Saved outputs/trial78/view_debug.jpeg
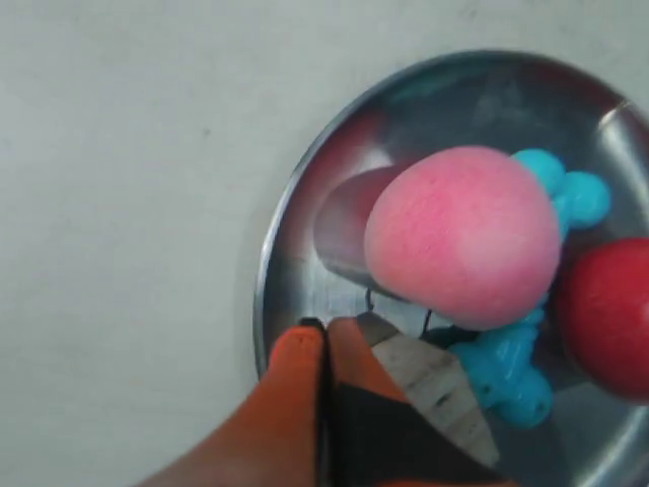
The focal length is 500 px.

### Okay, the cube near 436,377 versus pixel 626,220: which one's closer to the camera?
the cube near 436,377

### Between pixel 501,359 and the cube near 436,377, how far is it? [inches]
2.1 inches

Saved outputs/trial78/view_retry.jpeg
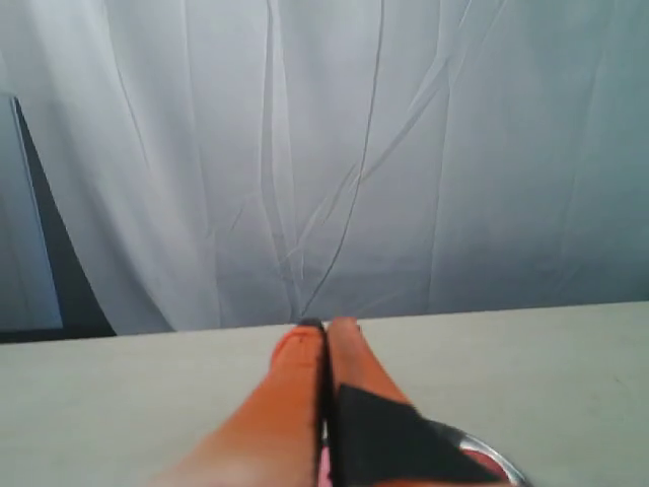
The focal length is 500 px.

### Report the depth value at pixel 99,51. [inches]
29.9 inches

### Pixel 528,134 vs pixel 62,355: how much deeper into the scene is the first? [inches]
6.1 inches

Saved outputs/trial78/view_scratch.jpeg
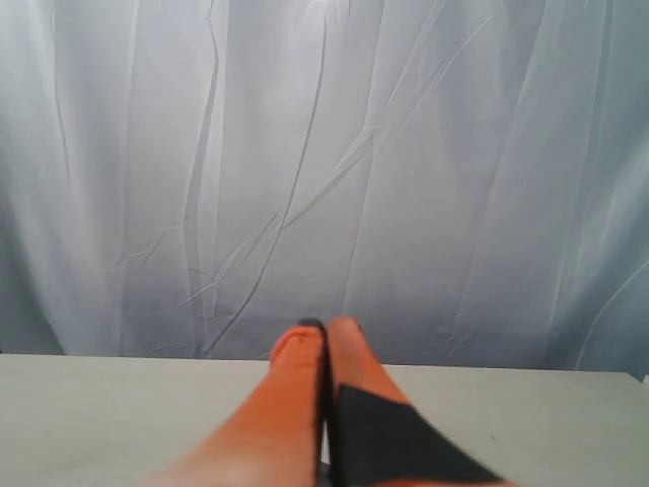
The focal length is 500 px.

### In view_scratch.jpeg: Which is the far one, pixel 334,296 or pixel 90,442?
pixel 334,296

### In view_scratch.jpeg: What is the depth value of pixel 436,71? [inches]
34.5 inches

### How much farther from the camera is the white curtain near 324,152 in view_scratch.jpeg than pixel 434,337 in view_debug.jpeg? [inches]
25.1 inches

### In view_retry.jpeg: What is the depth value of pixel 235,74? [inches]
31.0 inches

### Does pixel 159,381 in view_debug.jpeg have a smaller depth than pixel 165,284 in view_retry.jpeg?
yes

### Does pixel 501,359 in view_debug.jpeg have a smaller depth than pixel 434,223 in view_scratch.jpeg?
yes

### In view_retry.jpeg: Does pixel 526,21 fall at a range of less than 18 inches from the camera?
no

